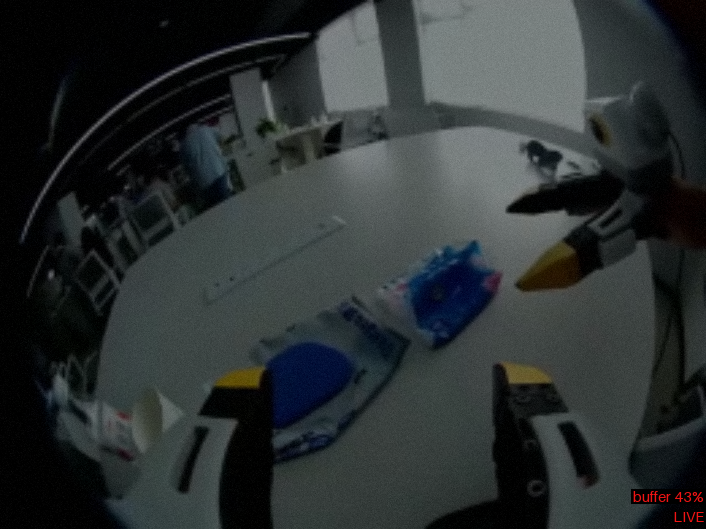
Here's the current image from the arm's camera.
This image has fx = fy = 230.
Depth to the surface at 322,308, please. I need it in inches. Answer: Roughly 11.4 inches
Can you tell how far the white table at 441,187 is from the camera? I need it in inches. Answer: Roughly 20.4 inches
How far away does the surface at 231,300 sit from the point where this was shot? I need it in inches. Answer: Roughly 12.5 inches
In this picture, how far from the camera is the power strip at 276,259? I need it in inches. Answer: Roughly 15.0 inches
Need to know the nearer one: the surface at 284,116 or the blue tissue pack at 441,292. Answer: The blue tissue pack at 441,292
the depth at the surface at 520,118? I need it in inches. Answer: Roughly 55.2 inches
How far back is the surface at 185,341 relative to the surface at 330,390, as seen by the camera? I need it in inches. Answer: Roughly 2.6 inches
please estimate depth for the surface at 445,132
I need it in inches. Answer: Roughly 44.7 inches
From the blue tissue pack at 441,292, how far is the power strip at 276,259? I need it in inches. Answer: Roughly 11.0 inches
